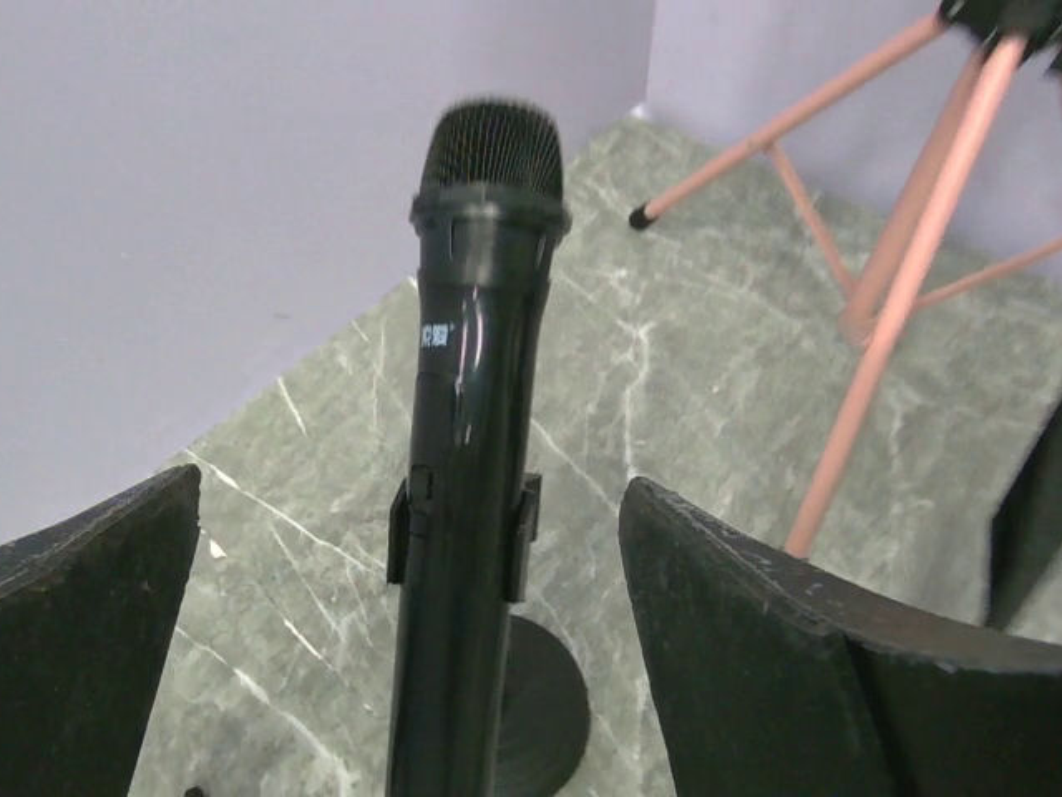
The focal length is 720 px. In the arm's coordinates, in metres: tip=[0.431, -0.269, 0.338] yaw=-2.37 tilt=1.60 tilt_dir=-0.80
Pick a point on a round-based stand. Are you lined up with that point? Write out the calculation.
Round-based stand: pixel (545, 726)
Where the gripper would land, going straight down: (446, 645)
Error right in the picture ≈ 0.035 m
Error up in the picture ≈ 0.039 m, after correcting for the viewing angle (in raw pixels, the point is below the landing spot)
Picture right, in the arm's axes = (cos(yaw), sin(yaw)) = (cos(-2.37), sin(-2.37)) = (-0.717, -0.697)
Picture up, in the arm's axes = (-sin(yaw), cos(yaw)) = (0.697, -0.717)
Move = error right × picture right + error up × picture up = 0.035 × (-0.717, -0.697) + 0.039 × (0.697, -0.717) = (0.002, -0.052) m
Goal = tip + move = (0.431, -0.269) + (0.002, -0.052) = (0.433, -0.321) m
Length of the move = √(0.002² + (-0.052)²) = 0.052 m
Lined up (within 0.02 m)? 0.052 ≥ 0.02, so no
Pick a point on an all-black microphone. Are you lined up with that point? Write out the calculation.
All-black microphone: pixel (490, 220)
Where the gripper would land, going straight down: (446, 645)
Error right in the picture ≈ 0.020 m
Error up in the picture ≈ 0.091 m
Picture right, in the arm's axes = (cos(yaw), sin(yaw)) = (cos(-2.37), sin(-2.37)) = (-0.717, -0.697)
Picture up, in the arm's axes = (-sin(yaw), cos(yaw)) = (0.697, -0.717)
Move = error right × picture right + error up × picture up = 0.020 × (-0.717, -0.697) + 0.091 × (0.697, -0.717) = (0.049, -0.079) m
Goal = tip + move = (0.431, -0.269) + (0.049, -0.079) = (0.480, -0.348) m
Length of the move = √(0.049² + (-0.079)²) = 0.093 m
Lined up (within 0.02 m)? 0.093 ≥ 0.02, so no
